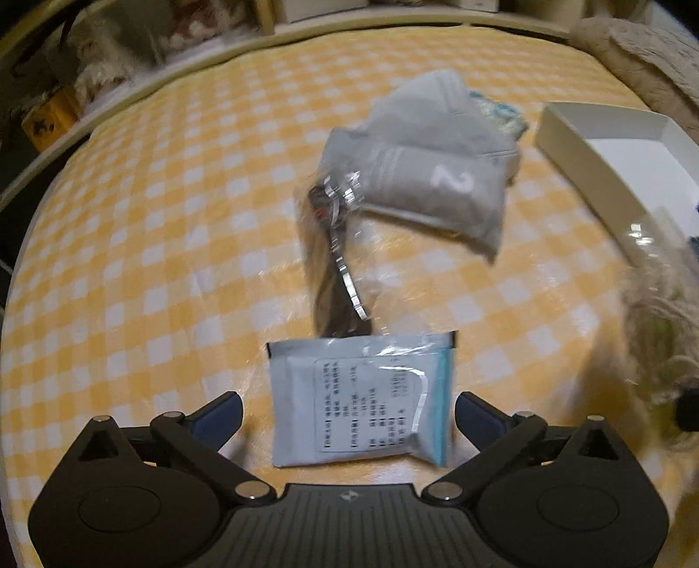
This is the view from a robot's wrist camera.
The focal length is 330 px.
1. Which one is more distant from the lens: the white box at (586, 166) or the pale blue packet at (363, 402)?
The white box.
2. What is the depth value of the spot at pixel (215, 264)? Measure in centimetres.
20.9 cm.
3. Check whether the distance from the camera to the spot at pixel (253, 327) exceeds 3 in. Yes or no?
Yes.
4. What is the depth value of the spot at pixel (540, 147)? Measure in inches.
9.8 in.
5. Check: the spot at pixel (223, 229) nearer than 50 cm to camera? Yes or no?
Yes.
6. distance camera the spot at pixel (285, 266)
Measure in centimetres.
20.8 cm.
